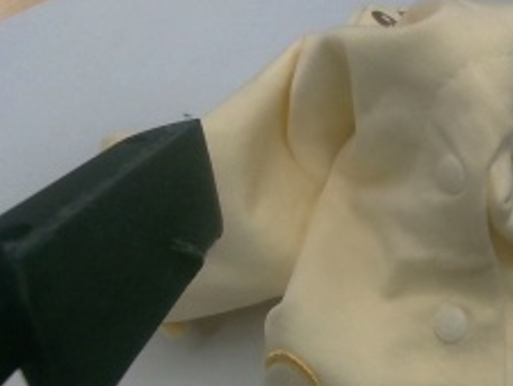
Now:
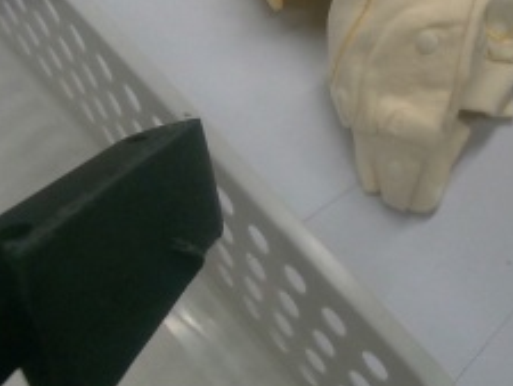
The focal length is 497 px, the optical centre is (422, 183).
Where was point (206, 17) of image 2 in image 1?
hidden
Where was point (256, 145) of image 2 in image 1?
out of view
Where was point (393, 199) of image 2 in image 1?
out of view
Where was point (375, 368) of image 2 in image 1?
out of view
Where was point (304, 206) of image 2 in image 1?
out of view
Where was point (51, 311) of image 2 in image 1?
on the gripper
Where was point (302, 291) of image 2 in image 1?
out of view
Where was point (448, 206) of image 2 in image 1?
out of view
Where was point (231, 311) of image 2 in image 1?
out of view
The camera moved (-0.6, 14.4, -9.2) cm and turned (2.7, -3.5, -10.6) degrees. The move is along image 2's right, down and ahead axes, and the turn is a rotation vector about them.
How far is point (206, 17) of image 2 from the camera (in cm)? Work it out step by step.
Match in image 1: hidden, so can't triangulate
Depth ≈ 27.4 cm
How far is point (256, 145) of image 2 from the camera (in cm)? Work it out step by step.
Match in image 1: out of view, so can't triangulate
Depth ≈ 23.4 cm
